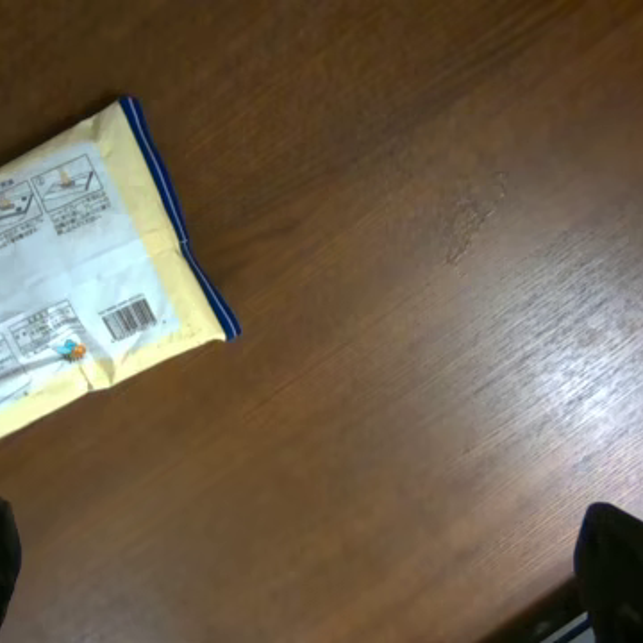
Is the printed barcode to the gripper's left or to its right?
Left

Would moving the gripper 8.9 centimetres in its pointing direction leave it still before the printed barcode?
Yes

